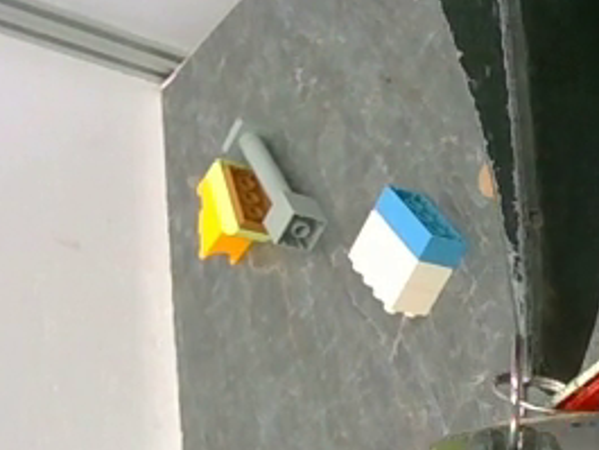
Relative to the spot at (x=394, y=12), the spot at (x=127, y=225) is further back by 0.249 meters.
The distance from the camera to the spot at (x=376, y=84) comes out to 0.737 meters.
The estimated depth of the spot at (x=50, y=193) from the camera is 0.954 meters.
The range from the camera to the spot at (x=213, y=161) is 0.927 meters.
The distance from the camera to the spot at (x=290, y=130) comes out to 0.828 meters.
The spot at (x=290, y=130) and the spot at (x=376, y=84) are 0.113 meters apart.
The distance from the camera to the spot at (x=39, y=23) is 1.004 meters.
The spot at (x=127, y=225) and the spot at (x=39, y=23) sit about 0.201 meters from each other.
